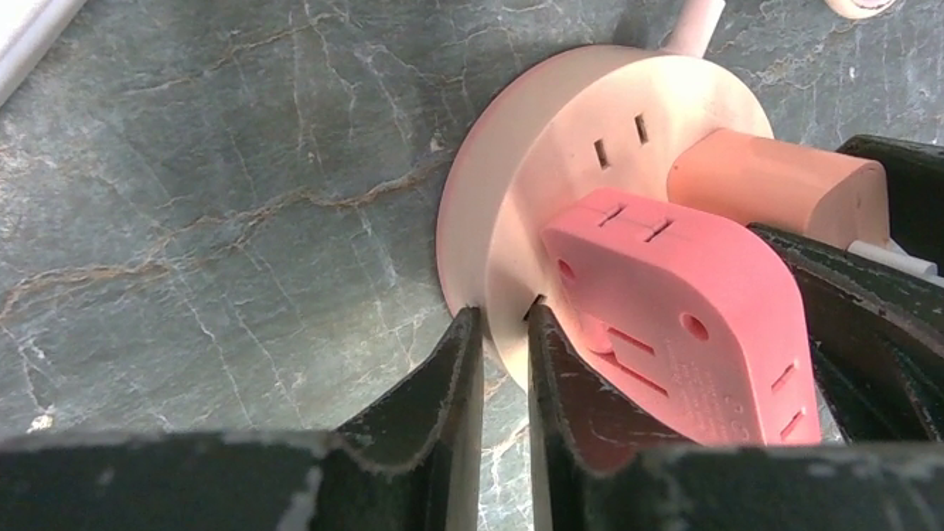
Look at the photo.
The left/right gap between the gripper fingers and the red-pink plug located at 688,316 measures 3 cm to the right.
